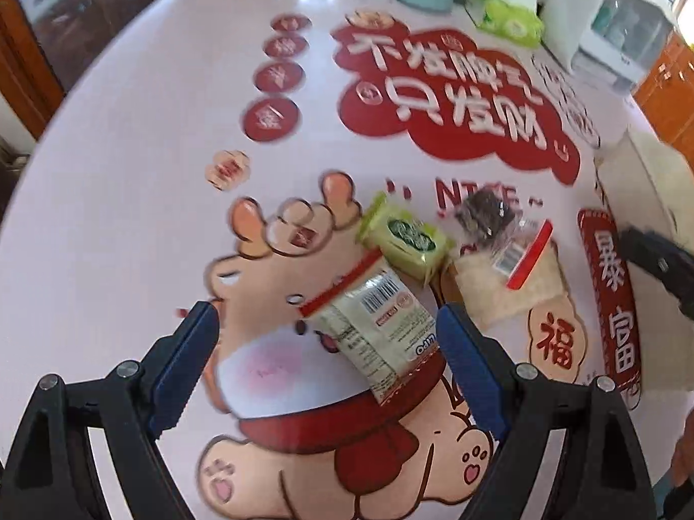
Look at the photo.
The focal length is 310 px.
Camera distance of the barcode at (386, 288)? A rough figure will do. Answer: 19 centimeters
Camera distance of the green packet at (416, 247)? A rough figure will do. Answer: 21 centimeters
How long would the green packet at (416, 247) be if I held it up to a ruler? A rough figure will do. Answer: 7 centimeters
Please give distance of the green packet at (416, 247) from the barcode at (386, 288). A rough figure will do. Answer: 4 centimeters
